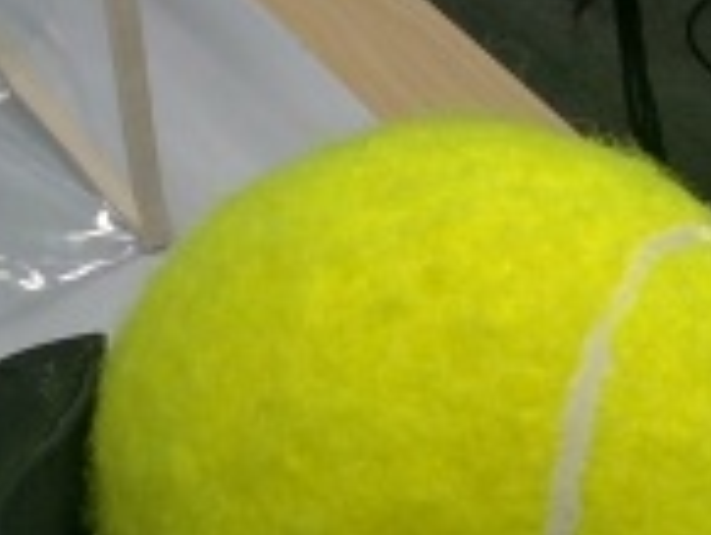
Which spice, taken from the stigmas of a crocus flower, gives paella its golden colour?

Saffron

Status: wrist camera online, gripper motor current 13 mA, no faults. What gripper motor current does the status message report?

13 mA

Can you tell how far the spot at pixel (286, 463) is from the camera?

2.8 inches.

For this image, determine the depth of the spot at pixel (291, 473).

2.8 inches.

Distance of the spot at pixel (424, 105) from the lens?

19.6 inches.

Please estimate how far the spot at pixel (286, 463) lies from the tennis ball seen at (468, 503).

0.5 inches.

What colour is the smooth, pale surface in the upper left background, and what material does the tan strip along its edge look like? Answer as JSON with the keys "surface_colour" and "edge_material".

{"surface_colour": "light grey", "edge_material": "wood"}

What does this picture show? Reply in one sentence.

A close-up of a fuzzy yellow-green tennis ball with a pale seam, in front of a light grey surface, a strip of light wood and some shiny clear plastic.

